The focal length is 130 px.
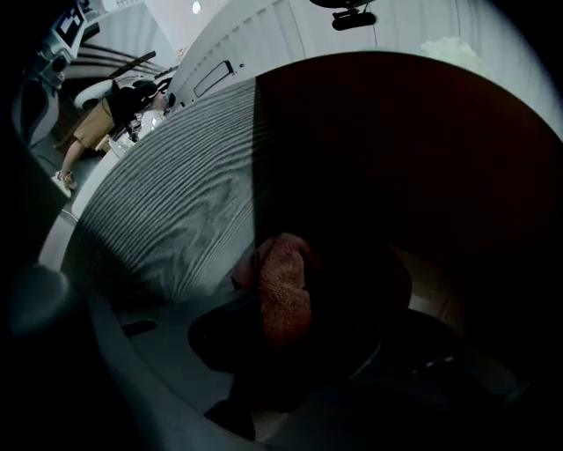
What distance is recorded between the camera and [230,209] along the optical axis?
0.277 ft

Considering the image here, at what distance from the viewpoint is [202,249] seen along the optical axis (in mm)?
78

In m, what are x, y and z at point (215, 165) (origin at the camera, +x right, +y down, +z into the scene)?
(-0.038, -0.031, 0.065)

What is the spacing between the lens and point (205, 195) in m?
0.067

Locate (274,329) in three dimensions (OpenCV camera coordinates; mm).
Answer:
(-6, 66, 69)

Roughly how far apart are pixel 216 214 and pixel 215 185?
0.018 metres

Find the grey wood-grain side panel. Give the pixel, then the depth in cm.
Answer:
(171, 207), 5.4 cm

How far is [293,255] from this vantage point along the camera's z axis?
0.311ft

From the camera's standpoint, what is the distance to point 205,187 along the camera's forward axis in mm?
65

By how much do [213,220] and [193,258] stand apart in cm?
2.8

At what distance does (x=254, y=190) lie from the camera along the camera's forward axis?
95 mm

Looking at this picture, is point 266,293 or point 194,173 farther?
point 266,293

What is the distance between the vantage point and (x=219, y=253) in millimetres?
90

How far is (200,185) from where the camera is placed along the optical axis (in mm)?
63

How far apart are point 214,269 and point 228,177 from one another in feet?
0.221

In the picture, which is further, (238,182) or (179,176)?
(238,182)

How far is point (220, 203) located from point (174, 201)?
2.7cm

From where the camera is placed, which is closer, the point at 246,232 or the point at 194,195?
the point at 194,195

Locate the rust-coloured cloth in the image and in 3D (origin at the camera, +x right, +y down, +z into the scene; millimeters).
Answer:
(282,286), at (-1, 42, 82)
